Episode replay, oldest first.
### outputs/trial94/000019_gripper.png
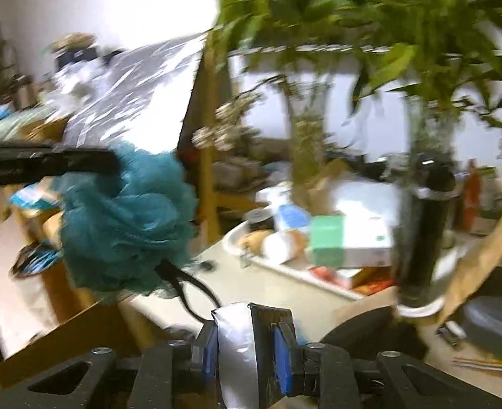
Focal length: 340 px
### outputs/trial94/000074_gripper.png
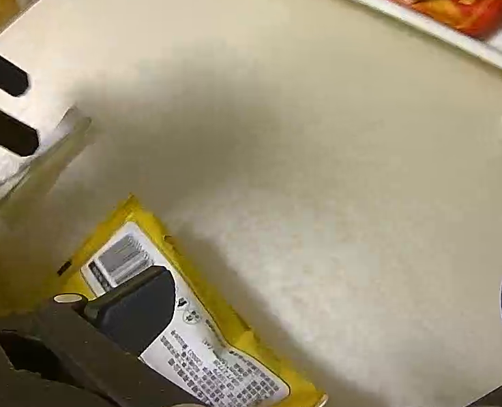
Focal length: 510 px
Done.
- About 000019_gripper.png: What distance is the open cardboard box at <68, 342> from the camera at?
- That's 28.3 cm.
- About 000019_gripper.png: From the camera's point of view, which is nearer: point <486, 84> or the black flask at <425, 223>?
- The black flask at <425, 223> is nearer the lens.
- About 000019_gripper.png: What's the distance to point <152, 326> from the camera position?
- I'd estimate 29.0 cm.
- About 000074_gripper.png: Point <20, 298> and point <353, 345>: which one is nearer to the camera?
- Point <353, 345> sits closer.
